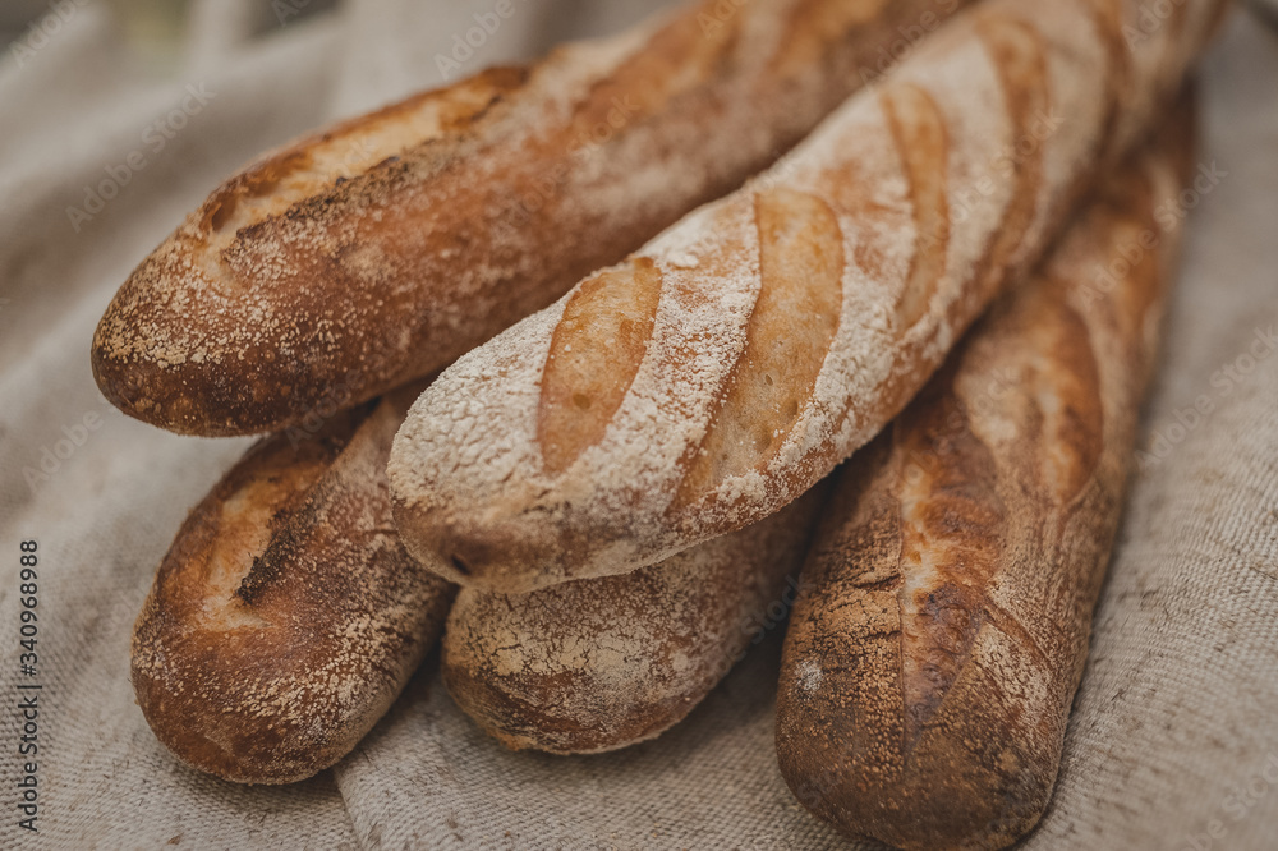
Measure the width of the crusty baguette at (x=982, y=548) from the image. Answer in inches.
2.9 in
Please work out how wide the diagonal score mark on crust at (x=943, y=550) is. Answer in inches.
1.0 in
